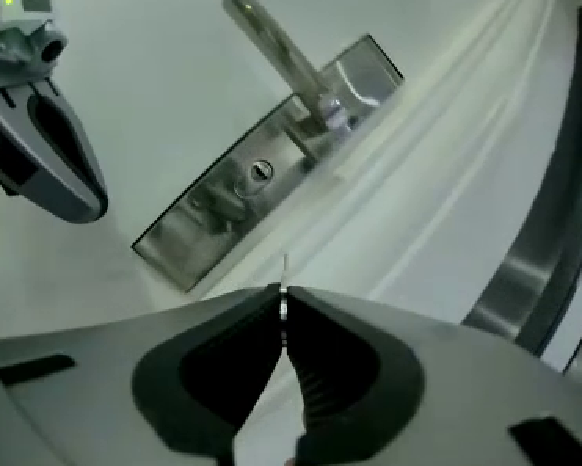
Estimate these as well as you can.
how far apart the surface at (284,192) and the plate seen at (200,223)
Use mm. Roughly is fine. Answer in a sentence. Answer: The distance from the surface at (284,192) to the plate seen at (200,223) is 82 millimetres.
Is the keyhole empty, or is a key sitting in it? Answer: Empty
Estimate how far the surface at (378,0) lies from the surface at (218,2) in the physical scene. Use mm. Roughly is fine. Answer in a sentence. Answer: The surface at (378,0) lies at a distance from the surface at (218,2) of about 190 millimetres.
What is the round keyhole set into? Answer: A shiny metal plate
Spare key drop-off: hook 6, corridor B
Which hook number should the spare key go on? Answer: Hook 6
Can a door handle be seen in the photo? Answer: Yes, a door handle is in view.
